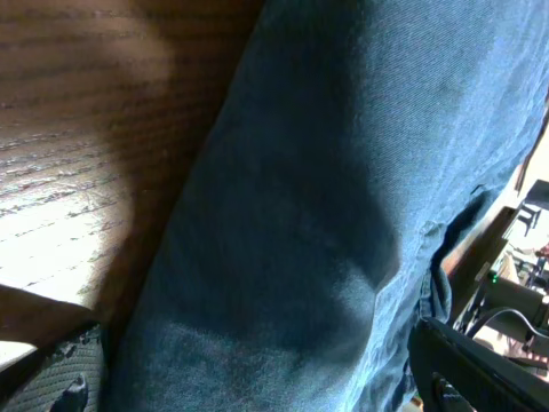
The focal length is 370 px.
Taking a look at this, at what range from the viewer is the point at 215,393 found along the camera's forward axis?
86mm

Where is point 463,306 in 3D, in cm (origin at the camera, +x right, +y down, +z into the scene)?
(20.7, 11.0, 41.3)

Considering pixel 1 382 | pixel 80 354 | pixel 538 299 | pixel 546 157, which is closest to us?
pixel 1 382

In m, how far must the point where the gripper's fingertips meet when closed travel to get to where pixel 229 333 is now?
0.012

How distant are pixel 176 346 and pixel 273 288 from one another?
0.087ft

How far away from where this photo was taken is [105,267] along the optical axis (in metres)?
0.090

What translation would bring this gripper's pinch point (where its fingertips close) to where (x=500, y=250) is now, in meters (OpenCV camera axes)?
(0.296, 0.023, 0.393)

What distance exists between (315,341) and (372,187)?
0.038 m

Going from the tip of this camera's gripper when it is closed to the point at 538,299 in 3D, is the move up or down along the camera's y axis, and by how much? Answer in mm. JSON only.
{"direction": "down", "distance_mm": 69}

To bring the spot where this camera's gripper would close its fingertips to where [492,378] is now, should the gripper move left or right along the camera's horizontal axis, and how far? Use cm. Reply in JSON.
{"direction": "right", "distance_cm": 4.4}

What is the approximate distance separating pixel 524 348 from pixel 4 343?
48.8 centimetres

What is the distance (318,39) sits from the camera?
0.075m

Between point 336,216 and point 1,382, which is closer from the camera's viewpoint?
point 1,382

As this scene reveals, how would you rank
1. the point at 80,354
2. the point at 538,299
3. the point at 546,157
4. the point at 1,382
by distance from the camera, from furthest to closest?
1. the point at 546,157
2. the point at 538,299
3. the point at 80,354
4. the point at 1,382

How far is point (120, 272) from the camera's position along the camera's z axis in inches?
3.68

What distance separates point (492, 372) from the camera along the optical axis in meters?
0.069

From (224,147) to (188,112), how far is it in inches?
0.67

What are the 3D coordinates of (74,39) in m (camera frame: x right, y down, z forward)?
(-0.038, -0.032, 0.069)

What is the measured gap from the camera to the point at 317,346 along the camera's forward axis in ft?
0.283

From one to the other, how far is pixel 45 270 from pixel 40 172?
0.073 ft

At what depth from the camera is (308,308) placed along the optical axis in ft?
0.279

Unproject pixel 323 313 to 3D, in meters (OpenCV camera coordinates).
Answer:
(0.011, 0.024, 0.085)

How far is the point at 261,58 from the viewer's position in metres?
0.082

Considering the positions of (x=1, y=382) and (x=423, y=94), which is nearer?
(x=1, y=382)

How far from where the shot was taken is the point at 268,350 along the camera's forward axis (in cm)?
8.5

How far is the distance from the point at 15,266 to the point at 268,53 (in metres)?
0.069

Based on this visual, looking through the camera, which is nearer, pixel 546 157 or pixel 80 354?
pixel 80 354
